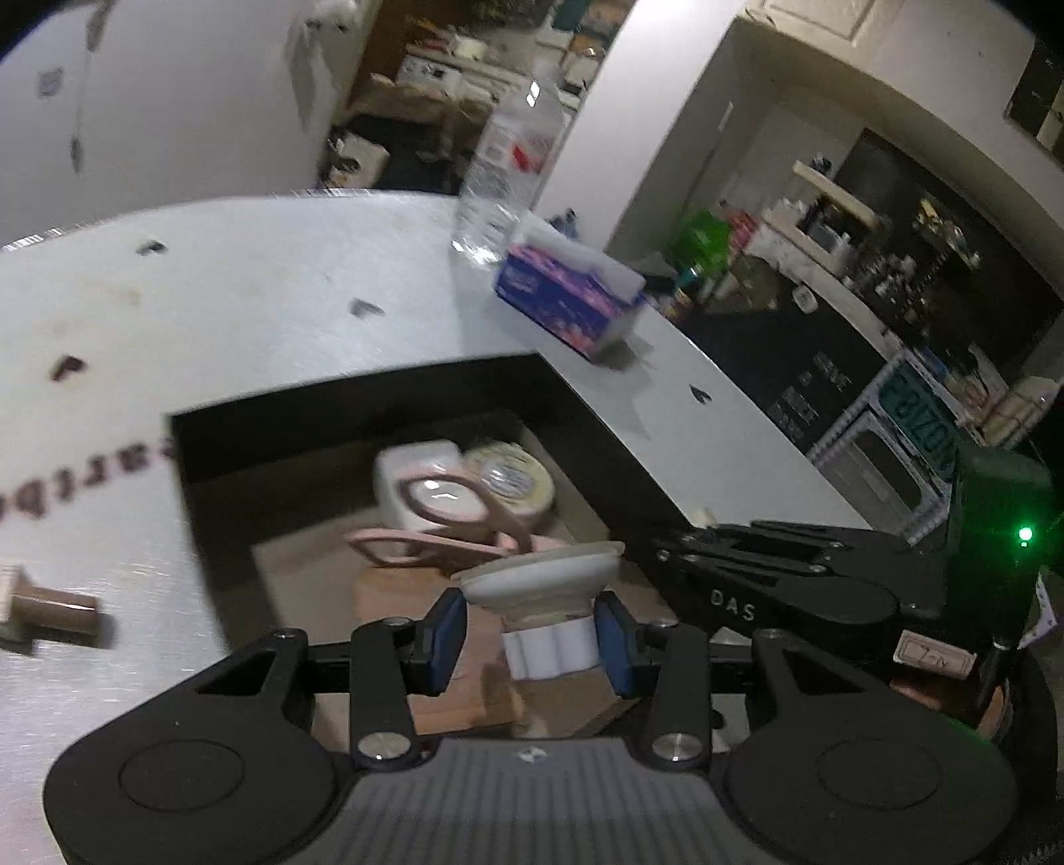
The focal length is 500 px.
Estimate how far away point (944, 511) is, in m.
1.024
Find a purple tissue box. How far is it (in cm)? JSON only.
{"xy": [566, 301], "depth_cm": 40.0}
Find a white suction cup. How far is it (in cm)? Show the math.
Position in the image: (544, 593)
Endpoints: (537, 552), (560, 675)
Size in the image = √((560 − 537)² + (675 − 552)²) = 125 px
Actual size ≈ 3.5 cm
Depth = focal length × actual size / size in the image = 500 × 3.5 / 125 = 14.0 cm
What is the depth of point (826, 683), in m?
0.076
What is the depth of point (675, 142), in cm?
134.2
